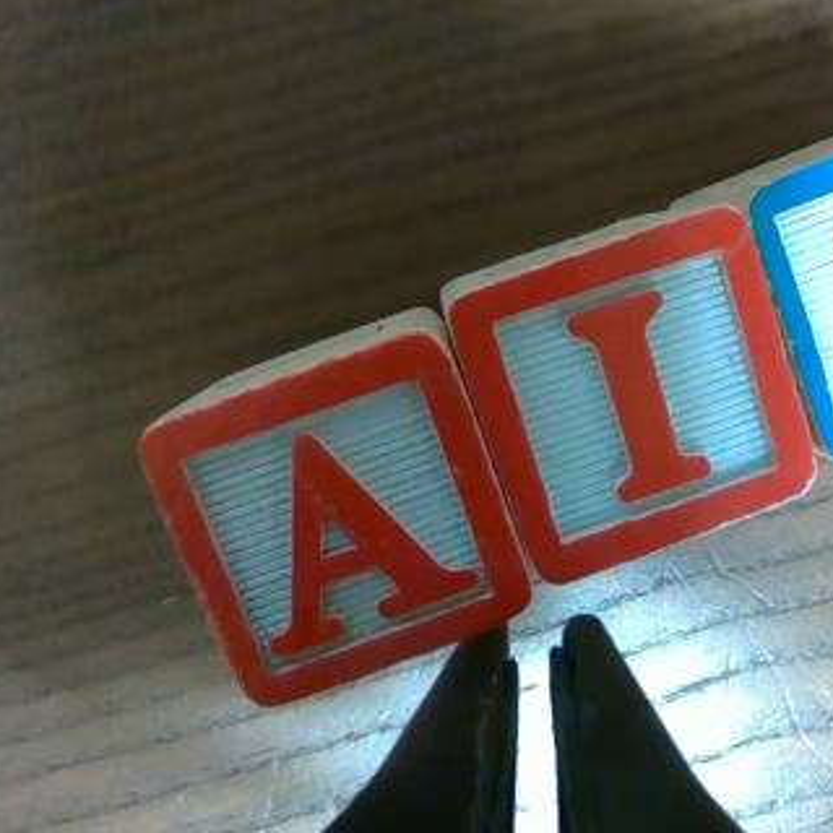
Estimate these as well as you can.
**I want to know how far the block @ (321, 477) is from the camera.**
7.8 cm, roughly.

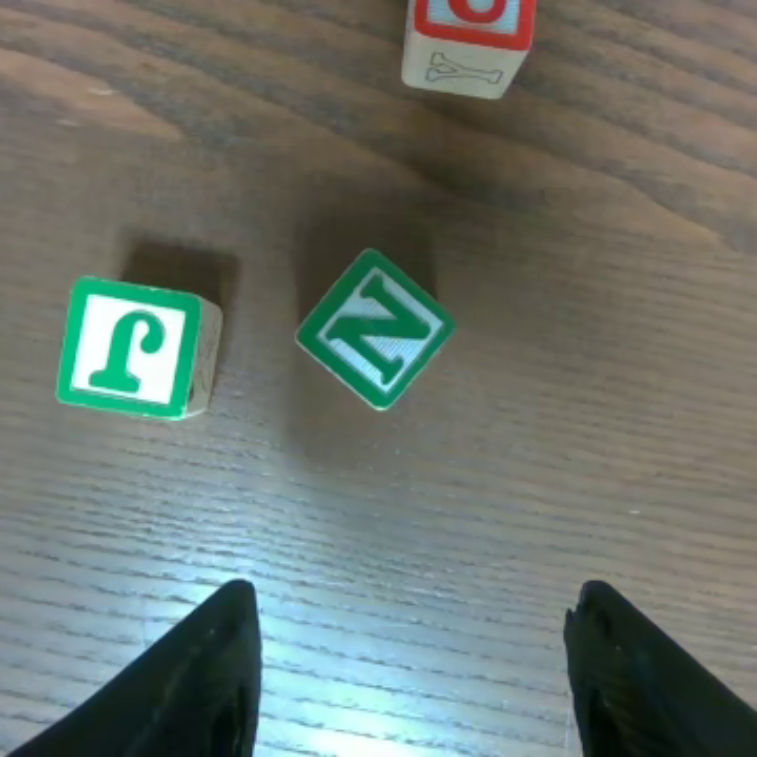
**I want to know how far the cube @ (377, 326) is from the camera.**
16.5 cm, roughly.

